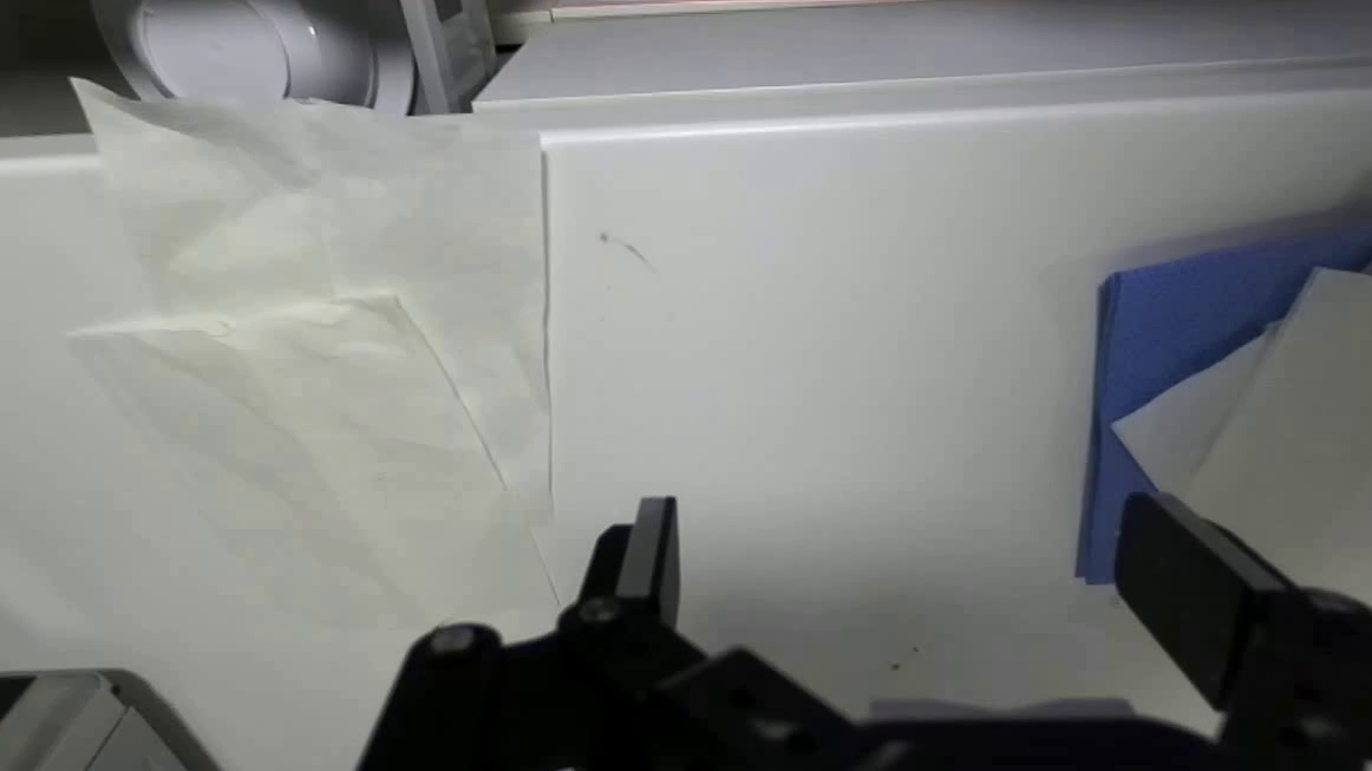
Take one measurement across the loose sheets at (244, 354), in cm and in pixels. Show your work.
Real size ≈ 19.2 cm
Edge pixels: (80, 353), (544, 357)
Apparent size = √((544 - 80)² + (357 - 353)²) = 464 px
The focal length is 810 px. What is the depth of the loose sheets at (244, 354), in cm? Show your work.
Depth = focal length × real size / apparent size = 810 × 19.2 / 464 = 33.5 cm
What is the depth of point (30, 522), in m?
0.393
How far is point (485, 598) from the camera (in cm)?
42.8
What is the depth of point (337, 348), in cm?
33.3
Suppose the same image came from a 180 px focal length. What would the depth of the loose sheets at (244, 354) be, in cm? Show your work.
Depth = focal length × real size / apparent size = 180 × 19.2 / 464 = 7.4 cm
